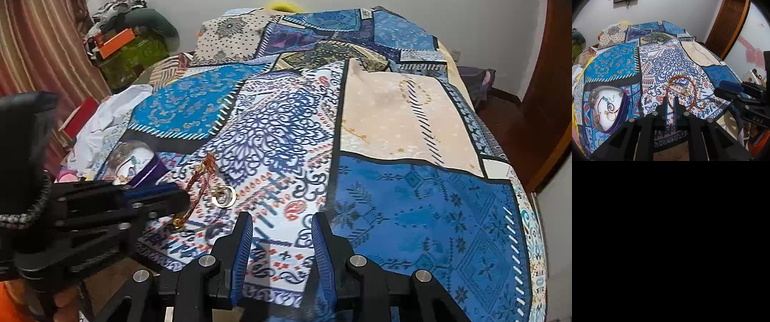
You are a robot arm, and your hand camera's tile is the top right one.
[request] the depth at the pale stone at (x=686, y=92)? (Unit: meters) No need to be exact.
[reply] 0.15
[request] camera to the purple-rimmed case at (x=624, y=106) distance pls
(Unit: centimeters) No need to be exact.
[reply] 11
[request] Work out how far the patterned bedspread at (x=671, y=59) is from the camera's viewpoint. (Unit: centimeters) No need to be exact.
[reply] 18
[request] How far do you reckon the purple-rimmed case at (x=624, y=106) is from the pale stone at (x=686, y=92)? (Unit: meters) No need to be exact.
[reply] 0.12
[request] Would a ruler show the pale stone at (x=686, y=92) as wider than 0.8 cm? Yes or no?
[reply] Yes.
